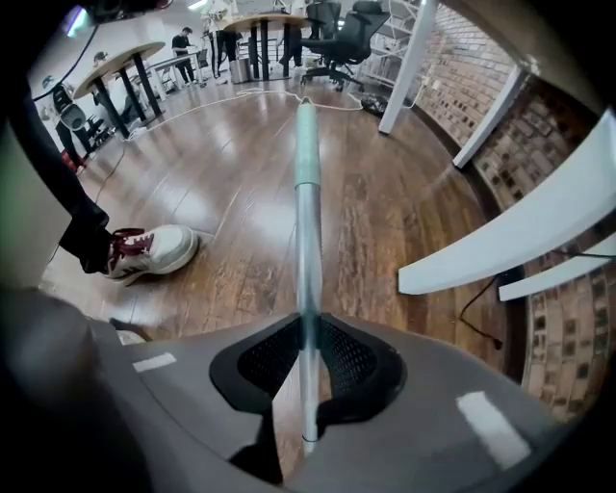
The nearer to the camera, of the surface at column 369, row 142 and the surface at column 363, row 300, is the surface at column 363, row 300.
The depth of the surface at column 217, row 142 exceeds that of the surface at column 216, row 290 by 19.4 cm.
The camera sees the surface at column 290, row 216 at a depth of 32.8 cm.
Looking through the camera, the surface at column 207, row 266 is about 26.6 cm away.
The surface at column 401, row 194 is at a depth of 39.2 cm.
